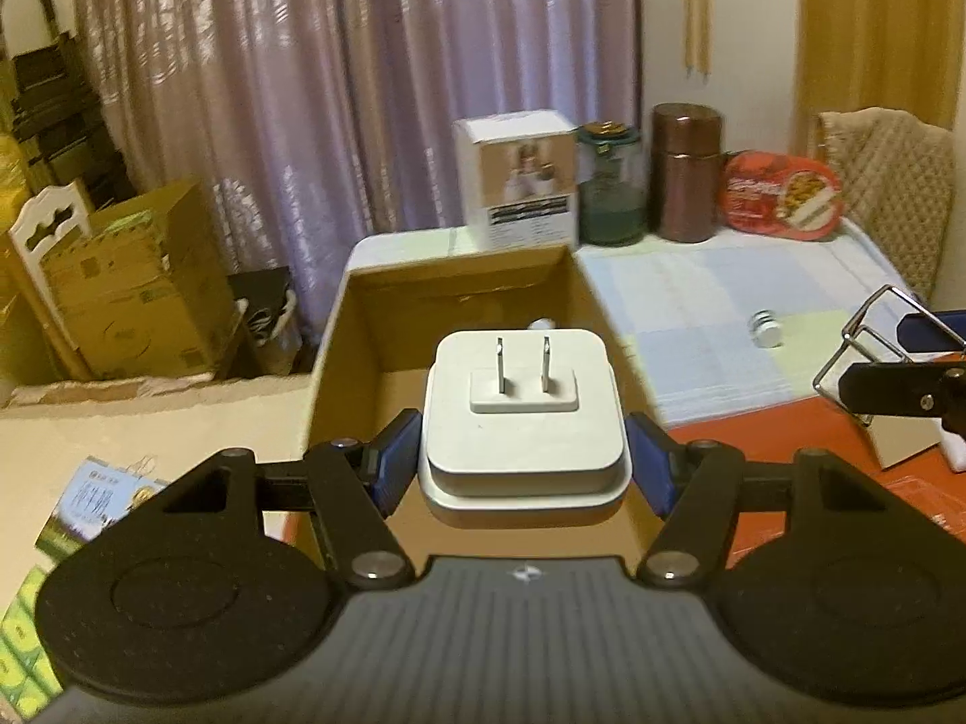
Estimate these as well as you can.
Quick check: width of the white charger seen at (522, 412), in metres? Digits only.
0.054
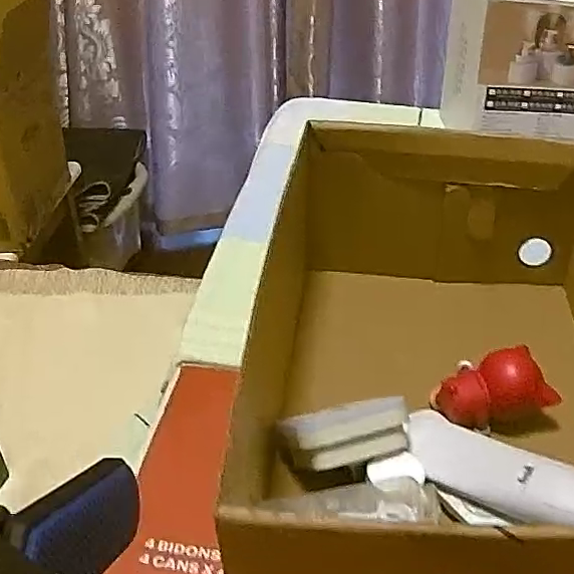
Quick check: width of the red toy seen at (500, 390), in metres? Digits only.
0.040
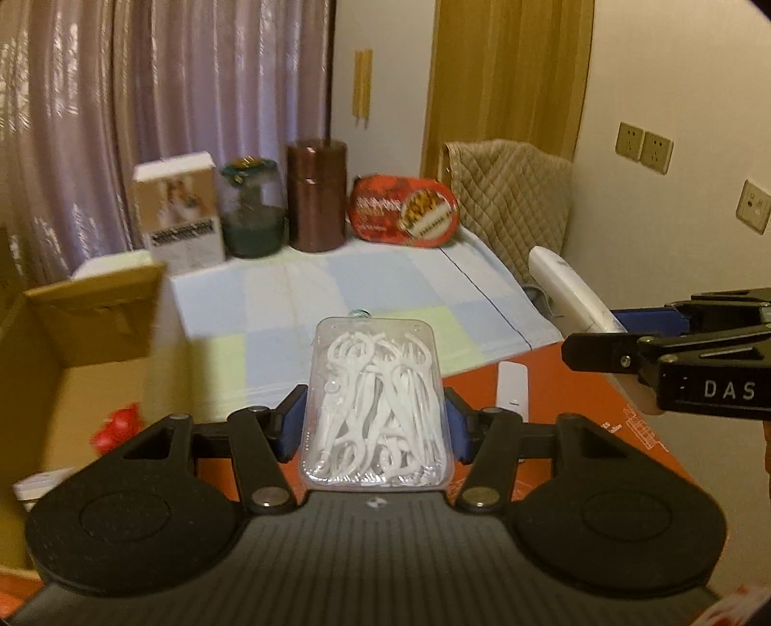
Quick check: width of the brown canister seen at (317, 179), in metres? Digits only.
0.106
